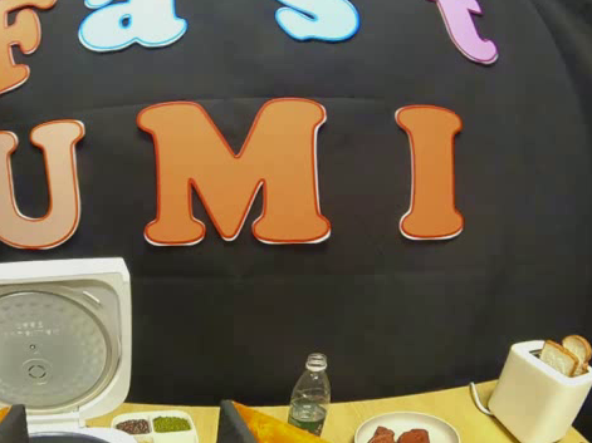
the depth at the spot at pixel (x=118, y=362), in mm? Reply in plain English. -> From where the picture was taken, the spot at pixel (x=118, y=362) is about 423 mm away.
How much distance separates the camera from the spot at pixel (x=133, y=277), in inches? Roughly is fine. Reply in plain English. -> The spot at pixel (x=133, y=277) has a depth from the camera of 29 in.
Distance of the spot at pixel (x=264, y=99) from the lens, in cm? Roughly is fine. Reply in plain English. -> The camera sees the spot at pixel (x=264, y=99) at a depth of 74 cm.
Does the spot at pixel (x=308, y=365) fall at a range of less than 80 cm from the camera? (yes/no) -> Yes.
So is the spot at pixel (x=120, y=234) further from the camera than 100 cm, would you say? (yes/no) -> No.
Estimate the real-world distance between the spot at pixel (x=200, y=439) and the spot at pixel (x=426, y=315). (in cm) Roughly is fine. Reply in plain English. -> The segment joining the spot at pixel (x=200, y=439) and the spot at pixel (x=426, y=315) has a length of 52 cm.
